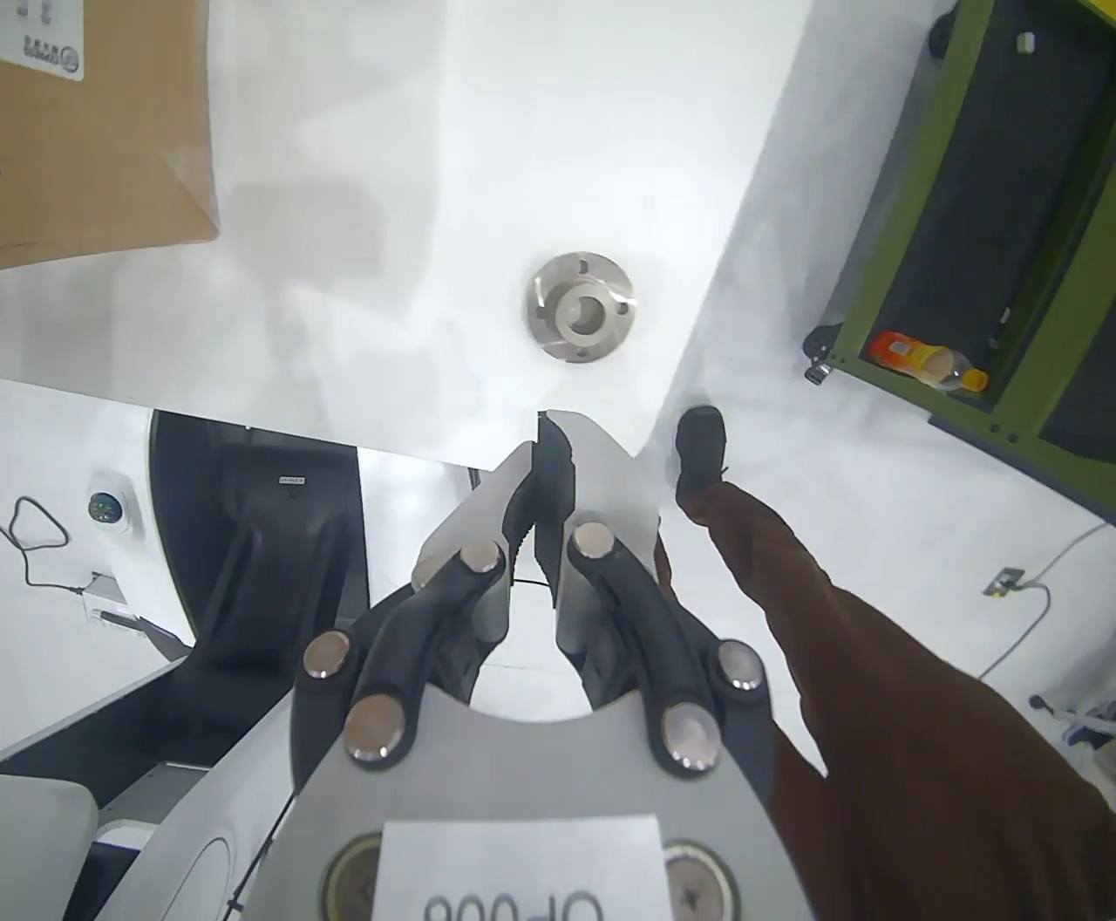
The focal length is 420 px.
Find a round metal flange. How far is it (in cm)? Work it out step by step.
Position in the image: (579, 298)
Opposite edges: (581, 252), (581, 362)
Apparent size = 362 − 252 = 110 px
Physical size ≈ 5.5 cm
Distance = focal length × physical size ÷ apparent size = 420 × 5.5 ÷ 110 = 21.0 cm
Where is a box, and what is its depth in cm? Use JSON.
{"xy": [106, 161], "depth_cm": 13.3}
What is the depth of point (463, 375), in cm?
24.1
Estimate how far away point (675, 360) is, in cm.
23.7
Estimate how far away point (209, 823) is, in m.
0.333
